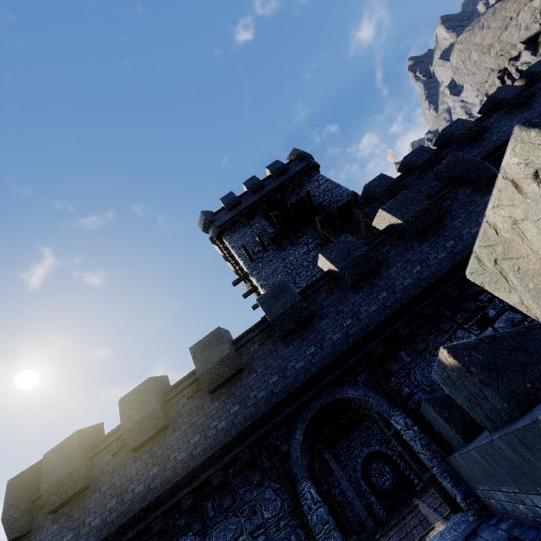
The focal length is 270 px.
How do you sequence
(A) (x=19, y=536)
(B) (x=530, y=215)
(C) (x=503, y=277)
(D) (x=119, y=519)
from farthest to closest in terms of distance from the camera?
(A) (x=19, y=536)
(D) (x=119, y=519)
(C) (x=503, y=277)
(B) (x=530, y=215)

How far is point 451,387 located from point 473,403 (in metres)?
0.33

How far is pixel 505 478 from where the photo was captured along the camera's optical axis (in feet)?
11.9

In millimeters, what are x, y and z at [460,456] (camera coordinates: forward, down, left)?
(4887, 3352, -3428)

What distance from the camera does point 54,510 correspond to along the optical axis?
27.5 feet

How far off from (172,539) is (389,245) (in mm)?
11227

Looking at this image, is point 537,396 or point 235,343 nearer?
point 537,396

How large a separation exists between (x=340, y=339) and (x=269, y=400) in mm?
2897

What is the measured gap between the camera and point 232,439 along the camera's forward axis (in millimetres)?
7961

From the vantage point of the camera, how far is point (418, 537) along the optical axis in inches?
322

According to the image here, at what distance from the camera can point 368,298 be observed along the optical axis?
910cm

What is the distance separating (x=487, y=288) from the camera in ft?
7.12

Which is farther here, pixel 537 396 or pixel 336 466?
pixel 336 466

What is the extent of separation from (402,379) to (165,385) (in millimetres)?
8262

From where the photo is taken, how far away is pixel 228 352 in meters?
9.16

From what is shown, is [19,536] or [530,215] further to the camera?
[19,536]

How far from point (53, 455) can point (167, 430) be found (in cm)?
413

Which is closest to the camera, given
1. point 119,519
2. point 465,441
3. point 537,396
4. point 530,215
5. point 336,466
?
point 530,215

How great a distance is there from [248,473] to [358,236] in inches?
550

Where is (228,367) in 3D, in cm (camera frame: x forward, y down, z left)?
(900, 322, 139)

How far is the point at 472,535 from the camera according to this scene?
5324 millimetres

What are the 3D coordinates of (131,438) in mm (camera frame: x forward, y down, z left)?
(8695, 5394, 4470)

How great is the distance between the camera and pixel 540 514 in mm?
3391
